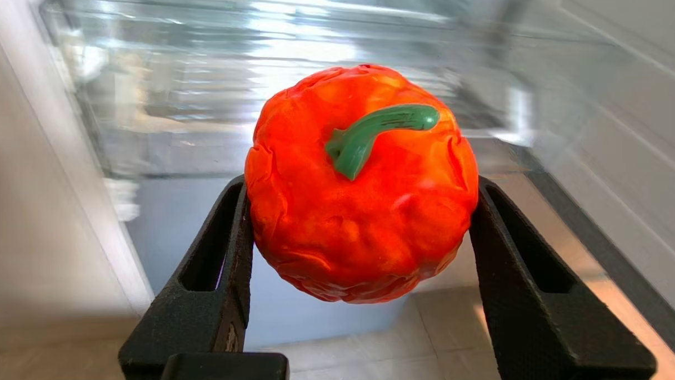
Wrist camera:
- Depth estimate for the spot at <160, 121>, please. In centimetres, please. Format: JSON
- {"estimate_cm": 47.6}
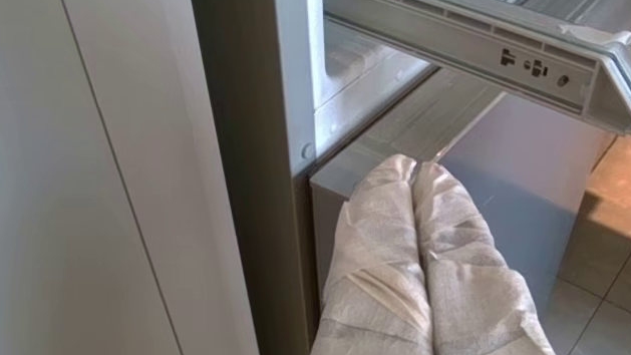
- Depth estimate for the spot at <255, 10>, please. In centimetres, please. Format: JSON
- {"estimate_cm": 34.1}
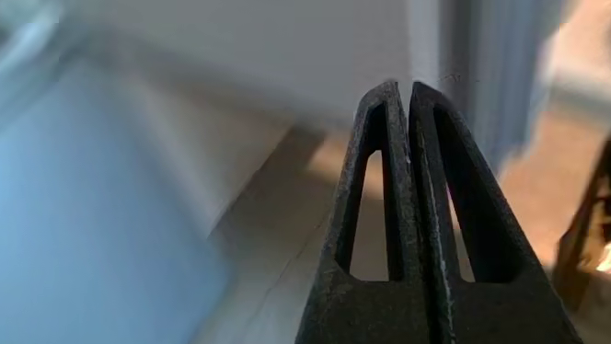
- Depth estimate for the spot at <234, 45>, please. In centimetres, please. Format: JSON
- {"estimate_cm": 48.3}
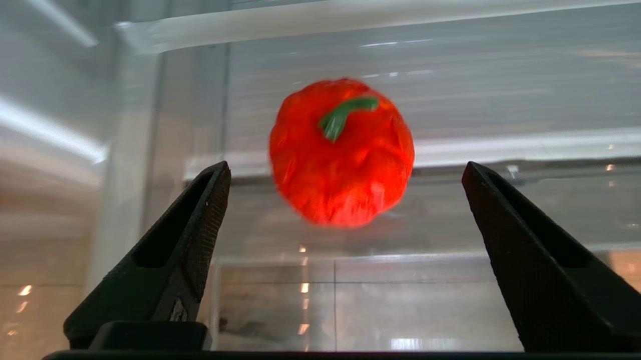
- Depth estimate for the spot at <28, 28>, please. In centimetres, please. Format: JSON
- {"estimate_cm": 23.2}
